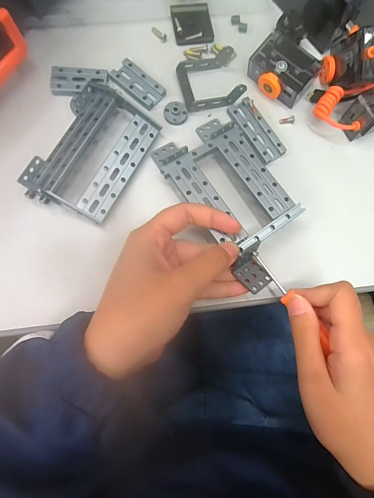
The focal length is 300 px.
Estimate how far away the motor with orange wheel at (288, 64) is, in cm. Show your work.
Opposite edges: (255, 49), (307, 87)
Actual size ≈ 6.0 cm
Size in the image = sqrt((307 - 255)^2 + (87 - 49)^2) = 64 px
Depth = focal length * actual size / size in the image = 300 * 6.0 / 64 = 28.1 cm
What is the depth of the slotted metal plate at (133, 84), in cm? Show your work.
Opposite edges: (113, 69), (155, 105)
Actual size ≈ 5.2 cm
Size in the image = sqrt((155 - 113)^2 + (105 - 69)^2) = 55 px
Depth = focal length * actual size / size in the image = 300 * 5.2 / 55 = 28.4 cm
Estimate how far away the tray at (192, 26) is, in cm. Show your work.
Opposite edges: (172, 24), (212, 24)
Actual size ≈ 3.9 cm
Size in the image = 212 - 172 = 40 px
Depth = focal length * actual size / size in the image = 300 * 3.9 / 40 = 29.2 cm
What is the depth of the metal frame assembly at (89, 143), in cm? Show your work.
Opposite edges: (117, 91), (43, 204)
Actual size ≈ 11.2 cm
Size in the image = sqrt((117 - 43)^2 + (204 - 91)^2) = 135 px
Depth = focal length * actual size / size in the image = 300 * 11.2 / 135 = 24.9 cm
